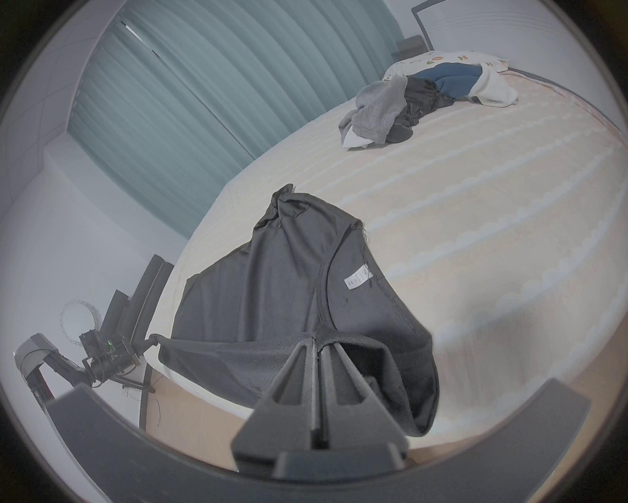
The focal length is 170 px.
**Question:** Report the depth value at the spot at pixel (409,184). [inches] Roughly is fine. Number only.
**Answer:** 9

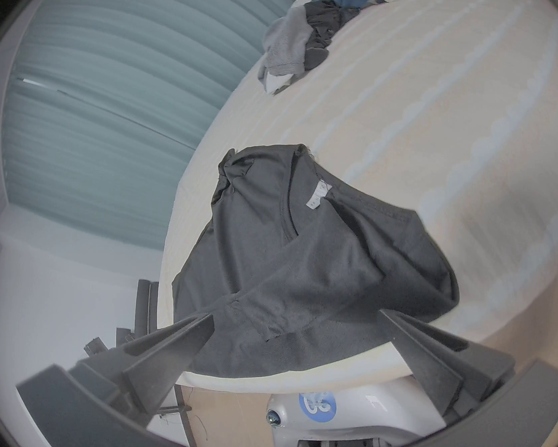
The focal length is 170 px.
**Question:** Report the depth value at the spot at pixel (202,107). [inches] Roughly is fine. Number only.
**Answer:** 49

